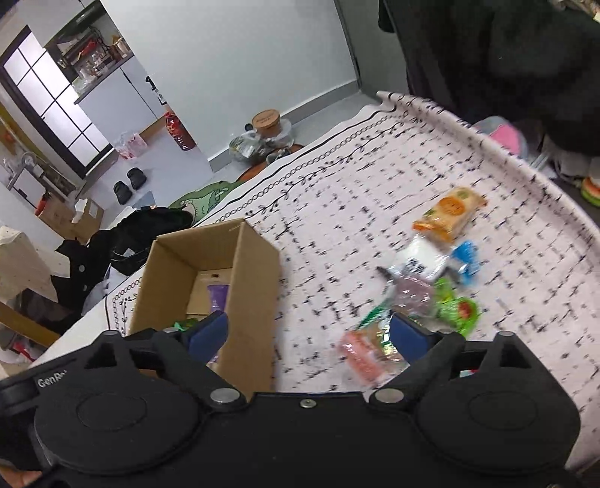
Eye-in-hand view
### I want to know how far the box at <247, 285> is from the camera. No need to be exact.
28 centimeters.

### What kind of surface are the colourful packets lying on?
A pale cloth with dark markings

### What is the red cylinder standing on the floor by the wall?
A fire extinguisher

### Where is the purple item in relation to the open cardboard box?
The purple item is inside the open cardboard box.

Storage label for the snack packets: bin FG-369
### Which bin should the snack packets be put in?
The snack packets should go in bin FG-369.

